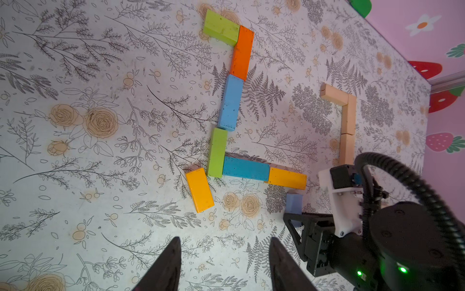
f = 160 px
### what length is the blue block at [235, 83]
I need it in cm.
8.8 centimeters

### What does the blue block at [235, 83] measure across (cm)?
3.1 centimeters

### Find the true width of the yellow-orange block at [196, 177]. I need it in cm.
2.8 centimeters

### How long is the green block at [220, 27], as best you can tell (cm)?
6.0 centimeters

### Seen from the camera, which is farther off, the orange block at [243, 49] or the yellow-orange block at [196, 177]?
The orange block

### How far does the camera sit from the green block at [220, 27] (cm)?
27.3 centimeters

